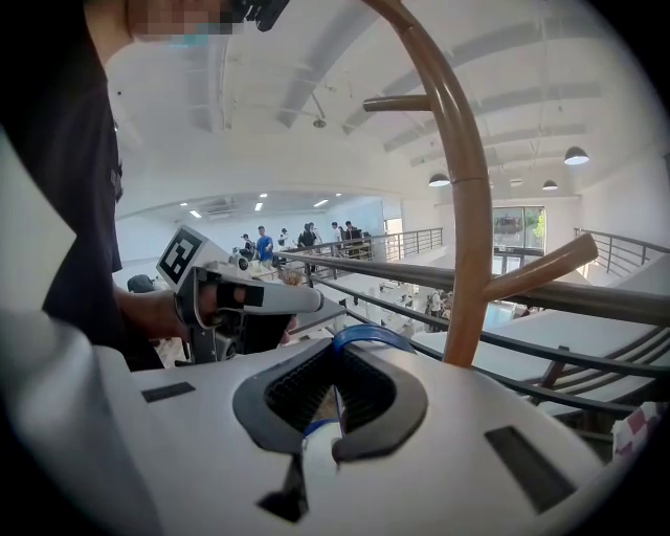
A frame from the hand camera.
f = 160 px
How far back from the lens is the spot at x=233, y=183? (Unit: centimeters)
around 242 cm

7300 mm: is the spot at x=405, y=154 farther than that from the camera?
no

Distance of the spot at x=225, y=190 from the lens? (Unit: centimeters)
around 237 cm

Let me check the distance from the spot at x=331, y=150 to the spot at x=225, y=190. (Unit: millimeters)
around 2415 mm

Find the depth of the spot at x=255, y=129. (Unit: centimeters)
around 229 cm

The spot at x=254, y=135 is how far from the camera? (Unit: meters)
around 2.33 m

